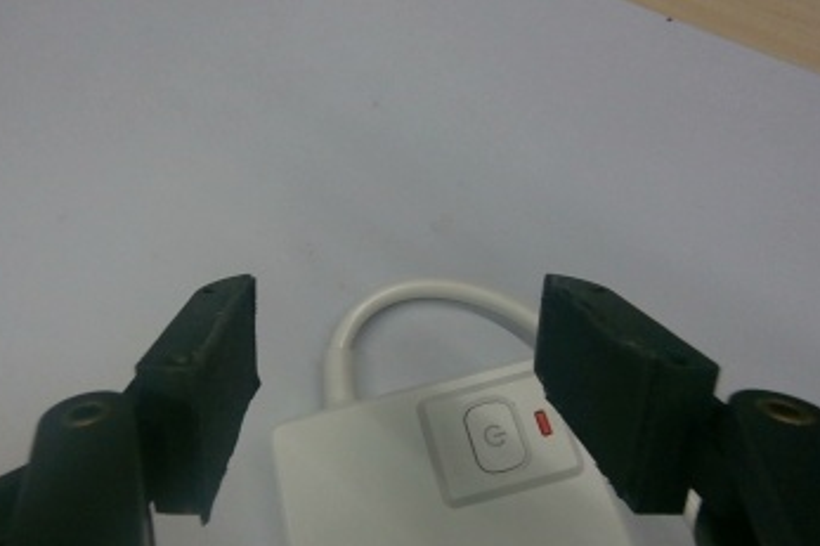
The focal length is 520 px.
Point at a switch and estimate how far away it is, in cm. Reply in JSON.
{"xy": [490, 419], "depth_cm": 13.6}
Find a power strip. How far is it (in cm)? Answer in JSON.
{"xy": [440, 473], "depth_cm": 13.3}
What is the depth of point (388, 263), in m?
0.185
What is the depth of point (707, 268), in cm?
17.3
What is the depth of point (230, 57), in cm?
23.2
